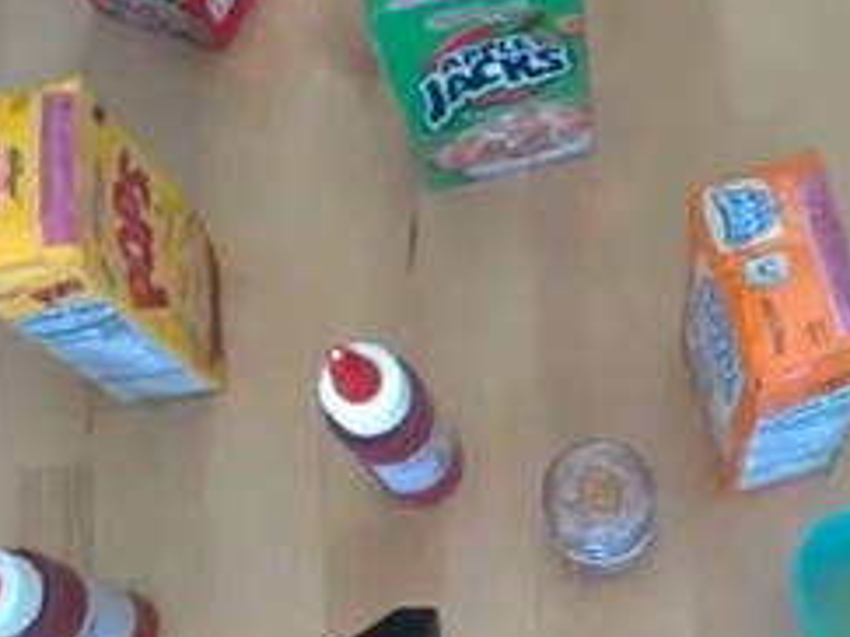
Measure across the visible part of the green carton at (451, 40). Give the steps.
Actual span ≈ 7.3 cm
Endpoints: (379, 59), (582, 8)
Span in pixels = sqrt((582 - 379)^2 + (59 - 8)^2) = 209 px
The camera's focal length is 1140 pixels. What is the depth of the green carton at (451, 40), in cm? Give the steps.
Distance from the camera = focal length * actual span / span in pixels = 1140 * 7.3 / 209 = 39.8 cm
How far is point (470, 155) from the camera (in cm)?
46.7
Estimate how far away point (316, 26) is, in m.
0.517
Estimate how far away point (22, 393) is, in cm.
47.5
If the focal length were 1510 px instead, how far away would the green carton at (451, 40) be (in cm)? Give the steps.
Distance from the camera = focal length * actual span / span in pixels = 1510 * 7.3 / 209 = 52.7 cm
